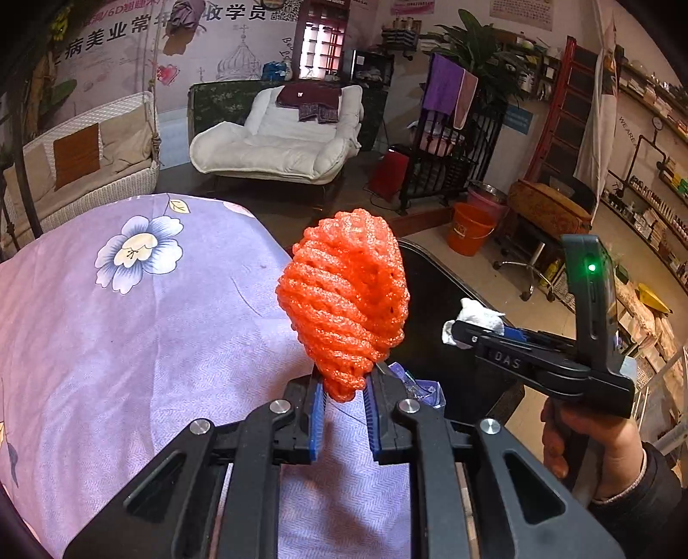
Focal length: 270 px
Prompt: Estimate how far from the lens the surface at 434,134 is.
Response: That's 124.4 cm.

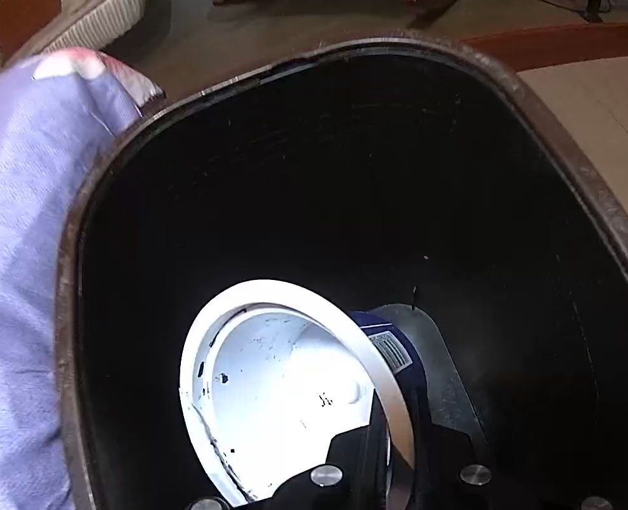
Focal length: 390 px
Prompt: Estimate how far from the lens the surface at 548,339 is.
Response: That's 15.2 cm.

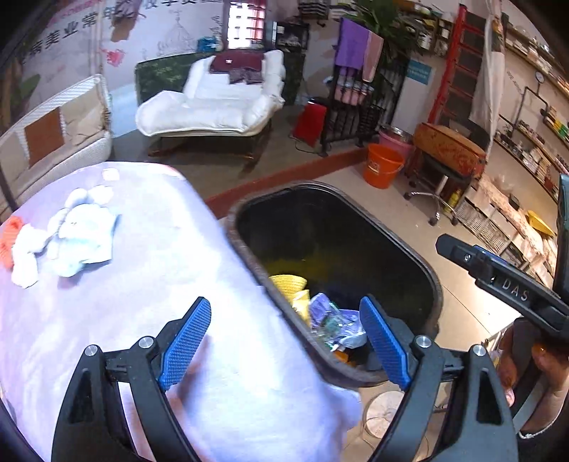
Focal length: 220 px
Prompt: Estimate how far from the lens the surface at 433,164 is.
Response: That's 114.3 cm.

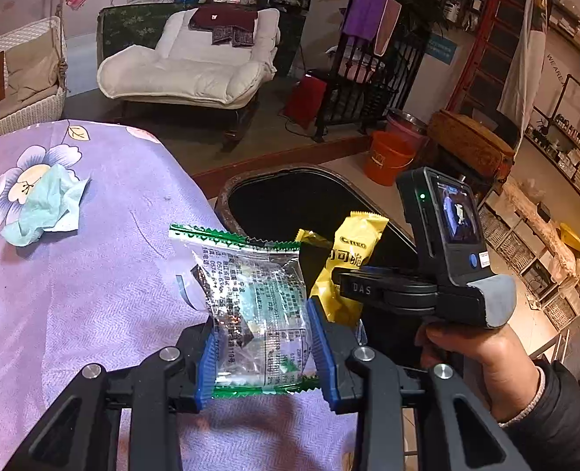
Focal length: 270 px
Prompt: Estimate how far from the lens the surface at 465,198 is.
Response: That's 17.9 cm.

